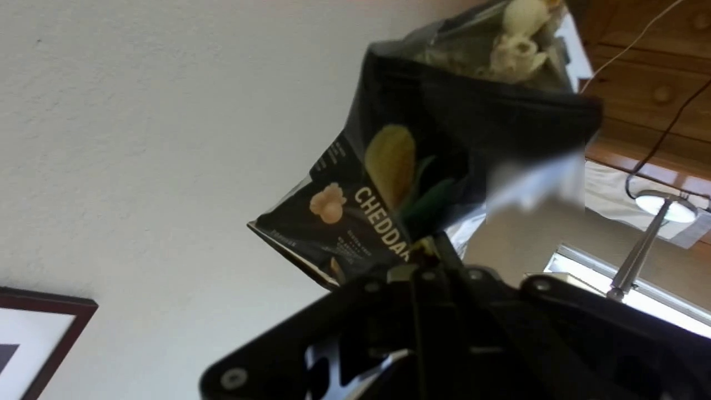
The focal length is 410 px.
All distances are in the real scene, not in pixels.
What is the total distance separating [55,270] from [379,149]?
0.57 meters

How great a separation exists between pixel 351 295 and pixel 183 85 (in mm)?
545

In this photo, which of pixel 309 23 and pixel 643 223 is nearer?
pixel 309 23

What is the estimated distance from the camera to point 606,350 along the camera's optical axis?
0.343 ft

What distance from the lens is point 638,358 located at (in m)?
0.10

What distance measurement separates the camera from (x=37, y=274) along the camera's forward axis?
0.51 metres

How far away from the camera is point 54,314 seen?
0.52 metres

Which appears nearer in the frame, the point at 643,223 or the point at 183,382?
the point at 183,382

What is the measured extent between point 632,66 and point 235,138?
91.1 cm

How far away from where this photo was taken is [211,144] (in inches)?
24.62

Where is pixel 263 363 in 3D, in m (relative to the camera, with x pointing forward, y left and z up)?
(0.089, 0.021, -0.035)

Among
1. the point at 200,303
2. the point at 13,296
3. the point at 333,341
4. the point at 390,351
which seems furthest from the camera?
the point at 200,303

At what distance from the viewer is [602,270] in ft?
4.18

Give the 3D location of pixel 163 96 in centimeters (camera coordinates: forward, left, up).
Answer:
(55.1, 26.4, 14.5)

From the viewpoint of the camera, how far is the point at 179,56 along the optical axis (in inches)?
21.55

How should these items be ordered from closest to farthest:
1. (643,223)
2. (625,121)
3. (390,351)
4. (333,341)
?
(333,341)
(390,351)
(625,121)
(643,223)

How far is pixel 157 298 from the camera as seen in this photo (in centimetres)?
66.7

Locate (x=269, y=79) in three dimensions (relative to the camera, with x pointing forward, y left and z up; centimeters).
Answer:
(65.2, 14.2, 19.9)

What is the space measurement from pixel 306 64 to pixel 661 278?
3.895 feet

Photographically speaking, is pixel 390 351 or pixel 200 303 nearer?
pixel 390 351

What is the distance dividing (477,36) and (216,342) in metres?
0.83

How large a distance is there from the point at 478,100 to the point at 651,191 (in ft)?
3.46

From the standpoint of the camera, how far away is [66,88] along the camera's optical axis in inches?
18.60
